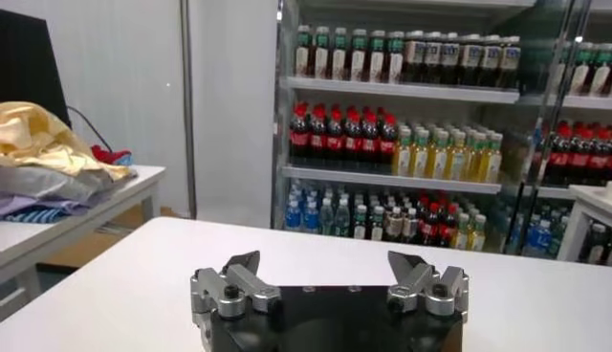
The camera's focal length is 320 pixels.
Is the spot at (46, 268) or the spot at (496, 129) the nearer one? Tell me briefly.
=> The nearer one is the spot at (496, 129).
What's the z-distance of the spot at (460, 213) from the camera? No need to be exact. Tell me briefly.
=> Roughly 1.3 meters from the viewpoint.
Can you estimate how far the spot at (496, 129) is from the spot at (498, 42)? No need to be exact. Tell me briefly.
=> Roughly 0.4 meters.
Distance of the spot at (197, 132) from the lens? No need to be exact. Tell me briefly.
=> The depth is 1.9 meters.
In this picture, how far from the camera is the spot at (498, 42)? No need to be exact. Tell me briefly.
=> Depth: 1.2 meters.
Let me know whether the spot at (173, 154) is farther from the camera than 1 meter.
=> Yes
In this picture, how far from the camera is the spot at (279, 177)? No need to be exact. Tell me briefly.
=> 1.3 meters or so.
